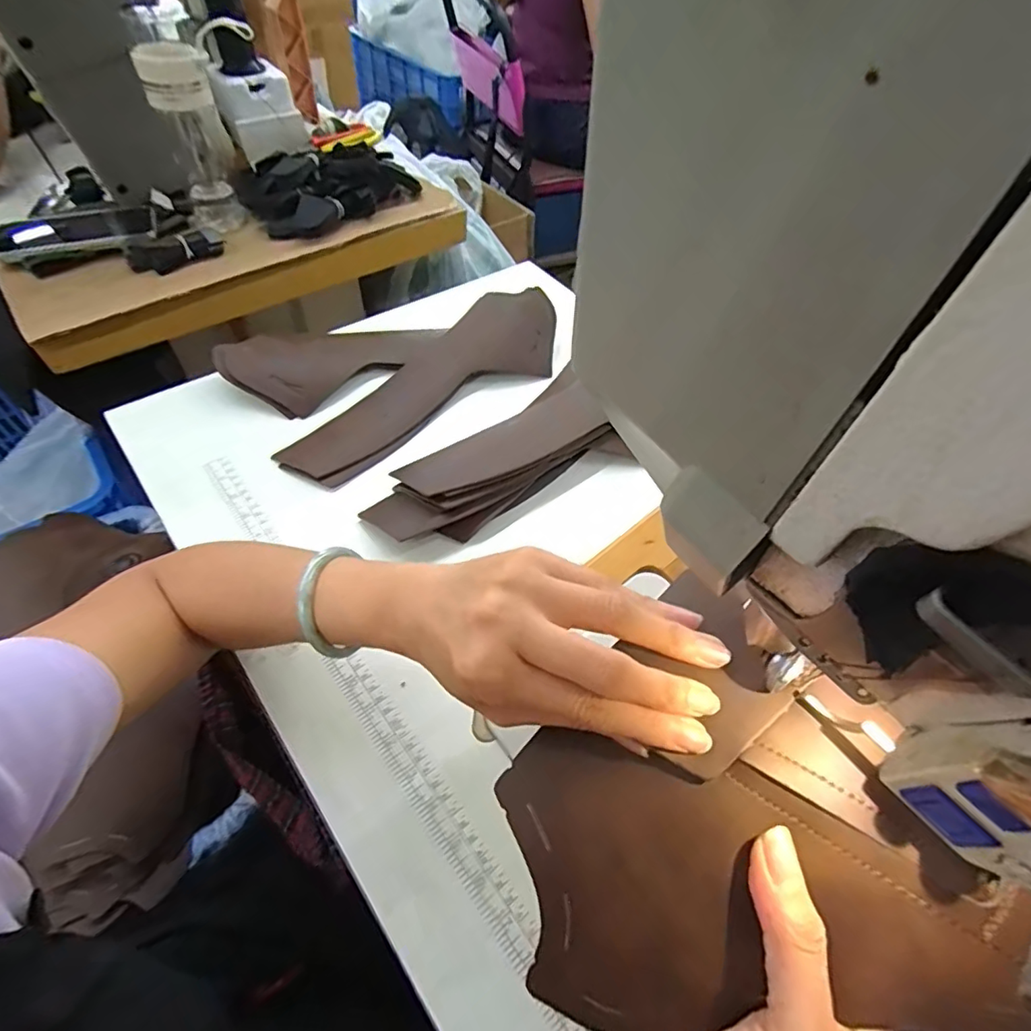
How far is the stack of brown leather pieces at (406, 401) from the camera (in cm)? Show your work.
Edge pixels: (219, 373), (555, 311)
Real span: about 35.6 cm
Apparent span = sqrt((555 - 219)^2 + (373 - 311)^2) = 342 px
Focal length: about 540 px
Depth = focal length * real span / apparent span = 540 * 35.6 / 342 = 56.2 cm
